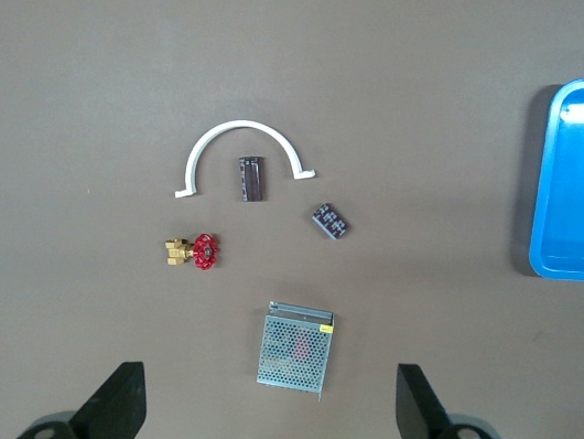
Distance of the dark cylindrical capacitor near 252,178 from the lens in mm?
597
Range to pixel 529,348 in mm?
624
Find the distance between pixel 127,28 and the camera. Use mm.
601
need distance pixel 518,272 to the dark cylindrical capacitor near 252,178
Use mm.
404
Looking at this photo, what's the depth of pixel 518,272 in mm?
607
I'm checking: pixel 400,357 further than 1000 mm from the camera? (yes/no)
no
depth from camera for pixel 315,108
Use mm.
596
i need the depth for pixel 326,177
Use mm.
611
